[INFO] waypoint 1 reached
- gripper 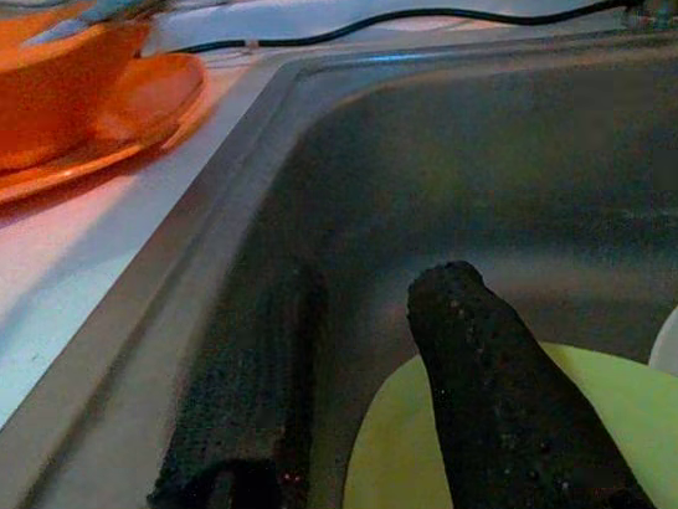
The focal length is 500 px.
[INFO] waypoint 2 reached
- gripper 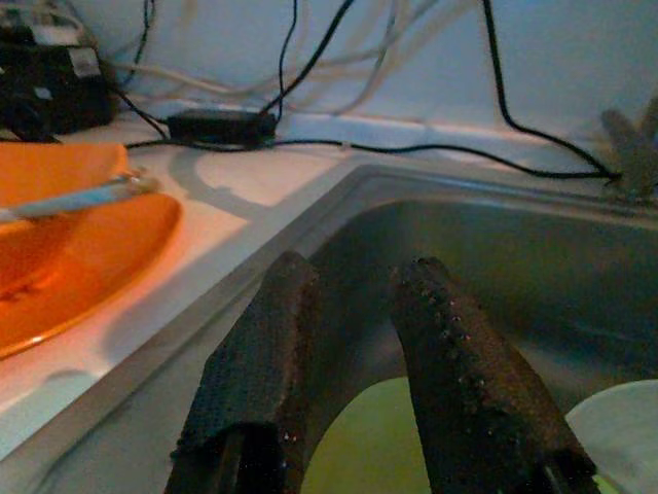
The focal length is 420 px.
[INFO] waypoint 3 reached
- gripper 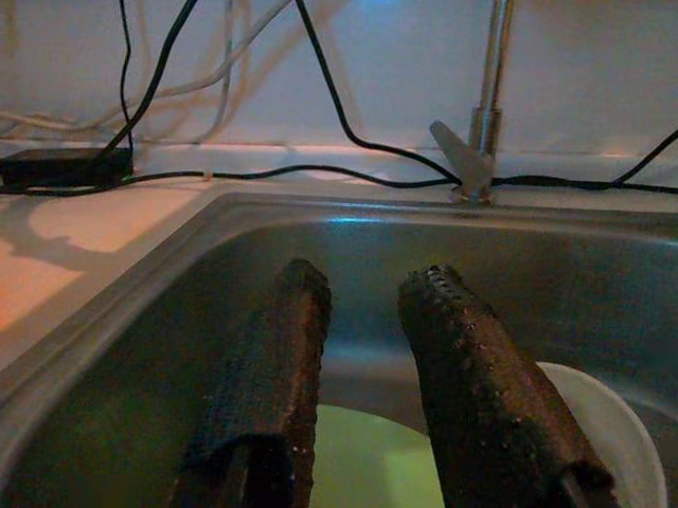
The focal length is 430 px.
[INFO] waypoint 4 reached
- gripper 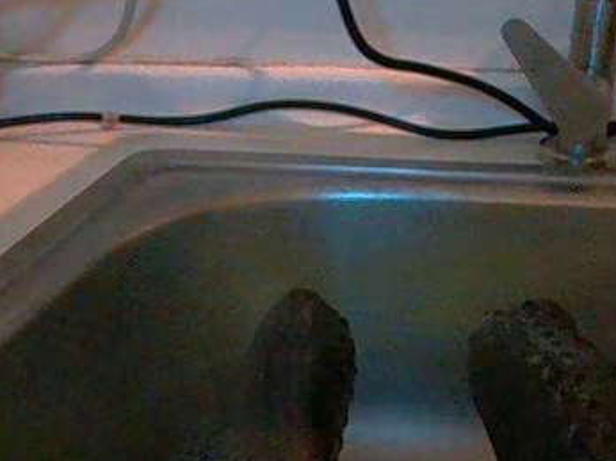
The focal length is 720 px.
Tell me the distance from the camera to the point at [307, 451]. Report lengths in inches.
2.6 in
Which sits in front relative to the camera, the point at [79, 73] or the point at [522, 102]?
the point at [522, 102]
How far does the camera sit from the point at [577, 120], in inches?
14.3 in
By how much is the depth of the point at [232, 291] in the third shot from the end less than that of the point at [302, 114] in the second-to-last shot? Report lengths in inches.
8.3 in
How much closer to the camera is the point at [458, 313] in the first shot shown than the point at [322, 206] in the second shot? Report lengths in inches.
11.3 in
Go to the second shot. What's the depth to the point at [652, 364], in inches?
15.1 in
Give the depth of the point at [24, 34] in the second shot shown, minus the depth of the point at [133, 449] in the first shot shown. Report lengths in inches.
16.9 in
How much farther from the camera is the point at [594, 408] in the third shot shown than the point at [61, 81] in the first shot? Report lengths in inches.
3.9 in
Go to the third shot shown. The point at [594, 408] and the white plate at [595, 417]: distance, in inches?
0.2 in
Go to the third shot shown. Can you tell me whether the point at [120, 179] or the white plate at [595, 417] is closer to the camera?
the white plate at [595, 417]
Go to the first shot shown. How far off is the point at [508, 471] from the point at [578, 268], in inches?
13.7 in
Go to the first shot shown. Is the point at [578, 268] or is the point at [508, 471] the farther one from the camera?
the point at [578, 268]
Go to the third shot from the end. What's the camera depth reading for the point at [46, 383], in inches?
7.4 in
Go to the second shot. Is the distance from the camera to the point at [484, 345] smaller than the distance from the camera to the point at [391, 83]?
yes
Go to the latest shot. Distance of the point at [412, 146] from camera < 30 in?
yes
